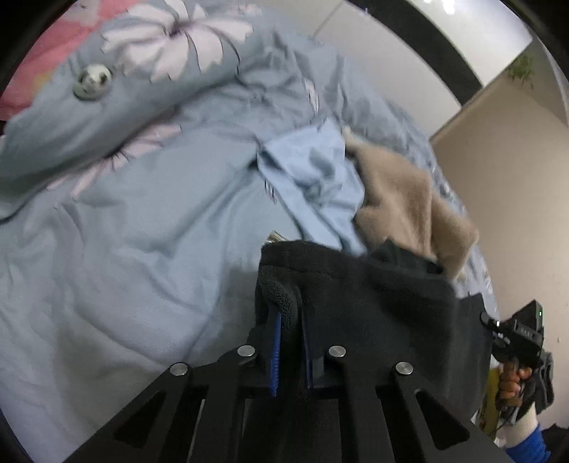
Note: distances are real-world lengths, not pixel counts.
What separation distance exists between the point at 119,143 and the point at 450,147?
10.887ft

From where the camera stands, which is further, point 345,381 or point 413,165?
point 413,165

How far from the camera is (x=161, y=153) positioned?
0.451 feet

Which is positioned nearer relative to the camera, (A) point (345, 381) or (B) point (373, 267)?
(A) point (345, 381)

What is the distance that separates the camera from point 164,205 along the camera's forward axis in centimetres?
12.9

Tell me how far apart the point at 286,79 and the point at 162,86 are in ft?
0.735

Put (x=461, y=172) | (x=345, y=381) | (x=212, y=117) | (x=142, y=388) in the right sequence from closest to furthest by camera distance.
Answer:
(x=345, y=381), (x=142, y=388), (x=212, y=117), (x=461, y=172)

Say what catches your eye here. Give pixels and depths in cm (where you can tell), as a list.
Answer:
- bed (124, 249): 10.4 cm
- light blue shirt (313, 178): 24.1 cm
- dark fleece garment (356, 302)

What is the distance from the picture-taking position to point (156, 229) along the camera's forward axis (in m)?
0.121

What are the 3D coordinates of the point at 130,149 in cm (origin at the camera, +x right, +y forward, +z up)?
(-14.5, 14.8, 9.4)

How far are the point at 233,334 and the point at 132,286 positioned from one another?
3.11 inches

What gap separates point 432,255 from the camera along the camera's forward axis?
13.88 inches

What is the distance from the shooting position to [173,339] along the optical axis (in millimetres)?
112

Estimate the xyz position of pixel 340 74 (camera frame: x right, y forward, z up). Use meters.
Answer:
(0.122, 0.371, 0.402)

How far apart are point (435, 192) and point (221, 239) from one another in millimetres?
359

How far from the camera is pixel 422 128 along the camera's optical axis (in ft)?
3.489

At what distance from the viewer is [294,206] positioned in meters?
0.224

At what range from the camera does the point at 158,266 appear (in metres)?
0.120
